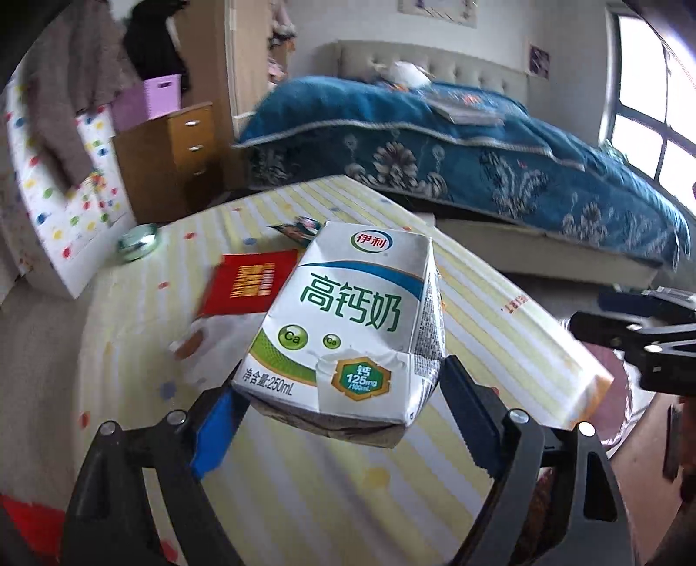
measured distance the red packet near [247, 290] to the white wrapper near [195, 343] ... 2.5 inches
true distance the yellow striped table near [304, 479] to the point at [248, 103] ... 69.5 inches
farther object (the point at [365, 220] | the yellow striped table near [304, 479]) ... the point at [365, 220]
